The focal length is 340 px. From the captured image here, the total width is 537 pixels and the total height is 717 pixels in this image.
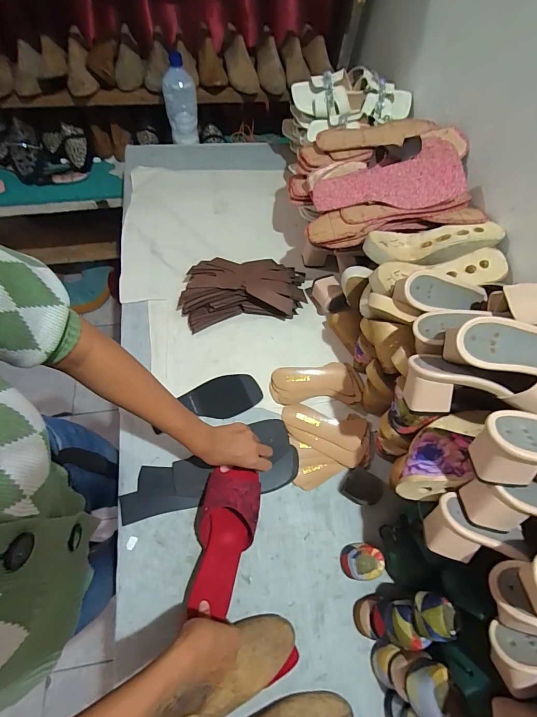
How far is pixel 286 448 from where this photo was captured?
0.622 metres

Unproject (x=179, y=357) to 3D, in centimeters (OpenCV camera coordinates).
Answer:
(-17.7, -0.3, 67.2)

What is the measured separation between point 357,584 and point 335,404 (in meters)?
0.297

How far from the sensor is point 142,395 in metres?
0.408

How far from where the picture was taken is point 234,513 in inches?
21.14

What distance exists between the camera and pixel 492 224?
0.575 metres

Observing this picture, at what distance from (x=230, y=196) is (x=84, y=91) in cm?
44.3

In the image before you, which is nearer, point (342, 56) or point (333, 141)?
point (333, 141)

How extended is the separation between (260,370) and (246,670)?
44.6cm

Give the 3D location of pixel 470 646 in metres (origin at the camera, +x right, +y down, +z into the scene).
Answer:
(0.250, 0.356, 0.421)

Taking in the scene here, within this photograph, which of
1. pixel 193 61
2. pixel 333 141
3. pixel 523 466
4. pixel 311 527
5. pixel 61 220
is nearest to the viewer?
pixel 523 466

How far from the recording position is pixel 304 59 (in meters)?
1.000

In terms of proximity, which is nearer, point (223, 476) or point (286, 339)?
point (223, 476)

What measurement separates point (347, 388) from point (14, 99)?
104.9 centimetres

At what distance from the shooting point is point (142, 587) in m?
0.518

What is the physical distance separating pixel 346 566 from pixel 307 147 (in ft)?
2.605

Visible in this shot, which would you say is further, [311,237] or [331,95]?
[331,95]

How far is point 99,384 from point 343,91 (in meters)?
0.814

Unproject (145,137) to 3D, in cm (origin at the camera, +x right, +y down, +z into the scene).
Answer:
(-38.5, -69.1, 106.1)

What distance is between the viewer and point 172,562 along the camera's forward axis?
1.749ft

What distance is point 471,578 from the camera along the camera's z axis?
1.421 ft

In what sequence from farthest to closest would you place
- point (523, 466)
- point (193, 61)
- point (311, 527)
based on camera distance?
1. point (193, 61)
2. point (311, 527)
3. point (523, 466)

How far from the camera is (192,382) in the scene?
0.648 m
